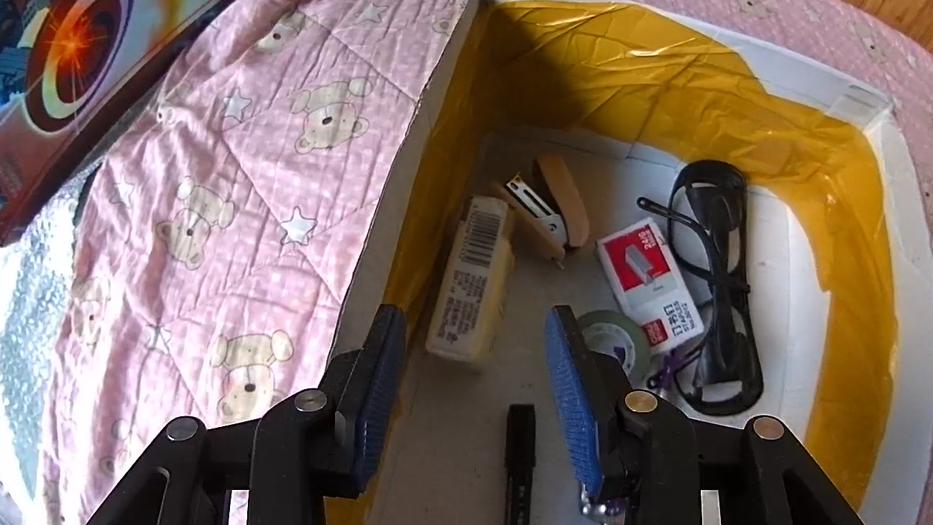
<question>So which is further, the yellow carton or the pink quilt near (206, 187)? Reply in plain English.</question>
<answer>My answer is the pink quilt.</answer>
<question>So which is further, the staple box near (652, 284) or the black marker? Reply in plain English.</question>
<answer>My answer is the staple box.</answer>
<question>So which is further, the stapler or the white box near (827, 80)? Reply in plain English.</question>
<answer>My answer is the stapler.</answer>
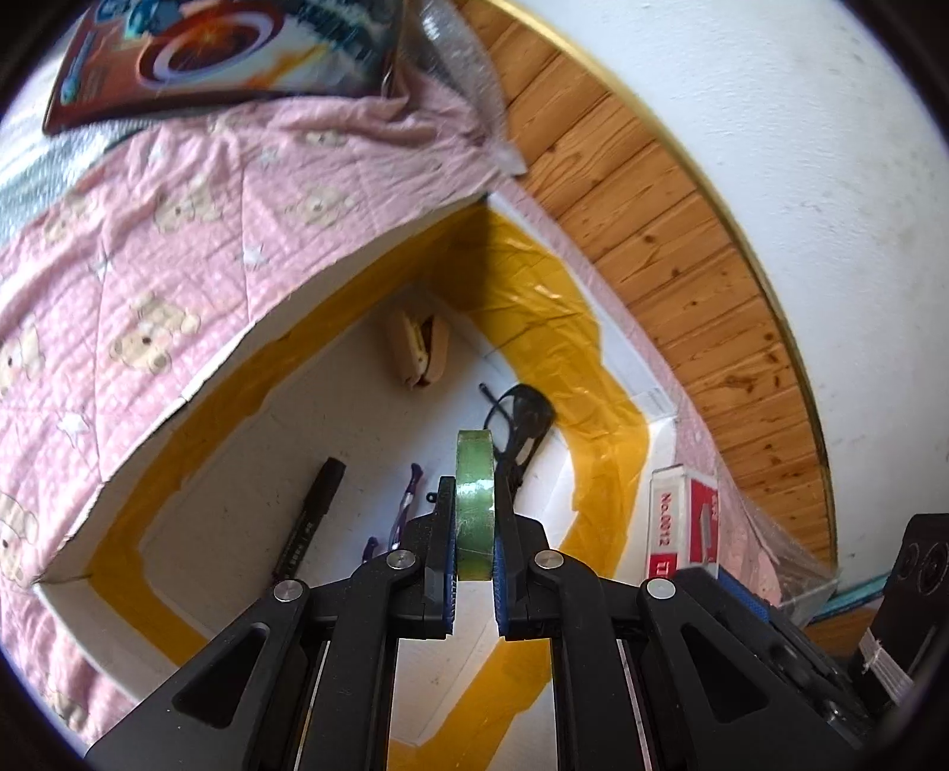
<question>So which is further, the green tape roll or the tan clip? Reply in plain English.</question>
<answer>My answer is the tan clip.</answer>
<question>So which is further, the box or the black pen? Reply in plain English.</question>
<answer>My answer is the black pen.</answer>
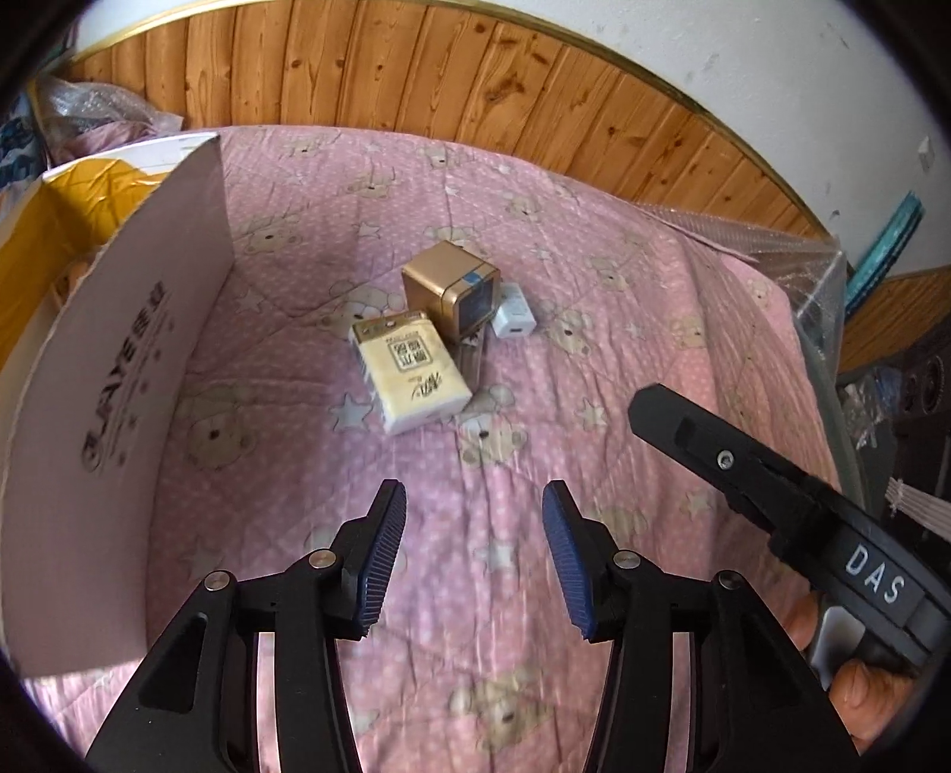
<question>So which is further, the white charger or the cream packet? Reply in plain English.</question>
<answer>My answer is the white charger.</answer>
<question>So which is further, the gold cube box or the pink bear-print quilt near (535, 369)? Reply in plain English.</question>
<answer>My answer is the pink bear-print quilt.</answer>
